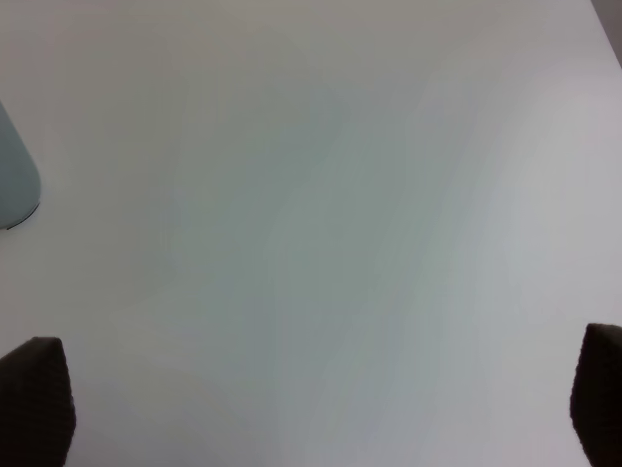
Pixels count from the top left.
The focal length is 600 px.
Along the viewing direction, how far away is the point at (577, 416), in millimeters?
Maybe 120 millimetres.

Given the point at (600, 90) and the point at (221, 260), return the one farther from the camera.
The point at (600, 90) is more distant.

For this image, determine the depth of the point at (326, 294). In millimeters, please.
Close to 423 millimetres.

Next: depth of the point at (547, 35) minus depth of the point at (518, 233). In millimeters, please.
It's 147 millimetres farther away.

